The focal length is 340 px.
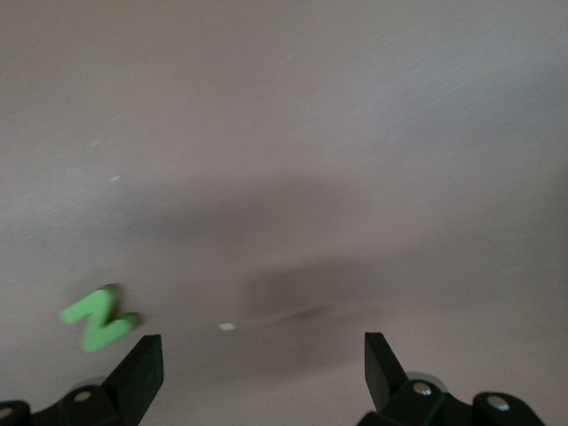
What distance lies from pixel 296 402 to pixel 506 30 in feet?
0.762

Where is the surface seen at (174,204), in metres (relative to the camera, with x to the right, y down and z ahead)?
(-0.062, -0.006, 0.191)

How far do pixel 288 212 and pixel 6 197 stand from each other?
16.3 centimetres

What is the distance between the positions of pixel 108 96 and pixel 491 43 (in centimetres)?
20.2

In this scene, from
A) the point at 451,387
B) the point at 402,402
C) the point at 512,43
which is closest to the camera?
the point at 402,402

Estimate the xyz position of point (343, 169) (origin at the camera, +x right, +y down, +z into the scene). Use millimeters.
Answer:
(30, -24, 184)

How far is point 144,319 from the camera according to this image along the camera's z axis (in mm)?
201

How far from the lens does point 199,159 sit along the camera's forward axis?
0.187m

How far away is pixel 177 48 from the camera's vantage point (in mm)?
180

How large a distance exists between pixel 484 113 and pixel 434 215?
5.8 cm

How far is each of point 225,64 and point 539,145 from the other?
0.557 feet

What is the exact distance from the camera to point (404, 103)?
0.179 meters

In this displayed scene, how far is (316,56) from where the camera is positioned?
178mm

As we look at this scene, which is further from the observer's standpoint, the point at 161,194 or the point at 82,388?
the point at 161,194

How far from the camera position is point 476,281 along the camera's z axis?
0.189 metres

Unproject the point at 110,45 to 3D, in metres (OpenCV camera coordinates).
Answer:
(-0.094, -0.090, 0.182)

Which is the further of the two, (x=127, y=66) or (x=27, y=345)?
(x=27, y=345)

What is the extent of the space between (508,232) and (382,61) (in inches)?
4.47

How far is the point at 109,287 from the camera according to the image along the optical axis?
200mm

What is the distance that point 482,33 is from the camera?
6.79 inches

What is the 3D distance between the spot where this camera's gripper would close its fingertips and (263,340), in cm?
3.8

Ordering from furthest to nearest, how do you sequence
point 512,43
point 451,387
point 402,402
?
point 451,387 → point 512,43 → point 402,402

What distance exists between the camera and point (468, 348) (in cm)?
19.4

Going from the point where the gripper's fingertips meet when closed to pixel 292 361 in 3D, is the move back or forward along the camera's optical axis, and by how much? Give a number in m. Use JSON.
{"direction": "forward", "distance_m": 0.036}

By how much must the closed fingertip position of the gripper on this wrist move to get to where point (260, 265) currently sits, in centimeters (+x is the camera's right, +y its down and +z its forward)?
(-0.4, -3.1, 3.0)

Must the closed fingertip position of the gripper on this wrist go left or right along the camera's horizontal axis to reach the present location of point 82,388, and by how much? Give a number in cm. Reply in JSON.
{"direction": "left", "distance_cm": 5.2}

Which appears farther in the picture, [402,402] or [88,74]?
[88,74]
